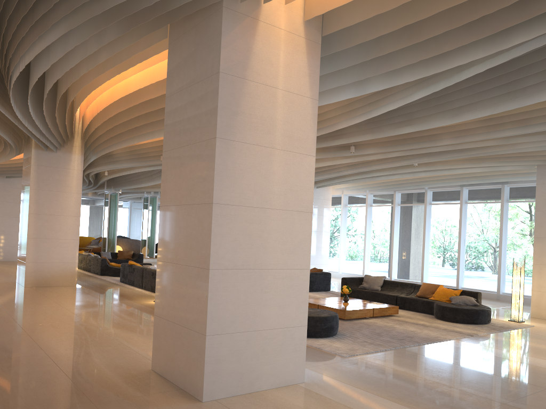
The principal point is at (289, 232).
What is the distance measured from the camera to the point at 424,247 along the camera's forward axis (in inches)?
646

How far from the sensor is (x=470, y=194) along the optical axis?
15.4 meters

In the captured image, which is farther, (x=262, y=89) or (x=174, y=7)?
(x=262, y=89)

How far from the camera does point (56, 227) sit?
40.8 ft

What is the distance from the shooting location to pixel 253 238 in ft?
15.6

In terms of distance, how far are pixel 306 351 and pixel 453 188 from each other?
10937 millimetres

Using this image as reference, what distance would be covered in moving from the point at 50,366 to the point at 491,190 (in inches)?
527

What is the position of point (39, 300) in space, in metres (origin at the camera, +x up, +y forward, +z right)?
(-1.45, 10.05, -5.30)

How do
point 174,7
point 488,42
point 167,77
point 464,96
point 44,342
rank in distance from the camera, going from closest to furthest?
point 174,7
point 488,42
point 167,77
point 44,342
point 464,96

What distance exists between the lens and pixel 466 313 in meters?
9.52

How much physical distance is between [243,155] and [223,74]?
0.78 metres

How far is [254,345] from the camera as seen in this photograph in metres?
4.78

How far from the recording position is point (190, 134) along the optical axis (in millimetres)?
4909

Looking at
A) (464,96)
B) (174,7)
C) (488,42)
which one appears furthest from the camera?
(464,96)

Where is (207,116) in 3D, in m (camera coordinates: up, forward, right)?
(1.12, 4.62, -0.80)

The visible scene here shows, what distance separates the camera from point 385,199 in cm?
1818

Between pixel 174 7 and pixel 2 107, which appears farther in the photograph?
pixel 2 107

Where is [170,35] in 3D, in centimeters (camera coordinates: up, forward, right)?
(226, 544, -137)

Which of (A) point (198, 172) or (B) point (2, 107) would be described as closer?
(A) point (198, 172)

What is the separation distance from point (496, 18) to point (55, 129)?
32.2ft

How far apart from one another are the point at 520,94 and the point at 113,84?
631 centimetres

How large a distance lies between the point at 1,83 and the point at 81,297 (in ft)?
16.1

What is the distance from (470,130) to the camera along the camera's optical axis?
27.6 ft
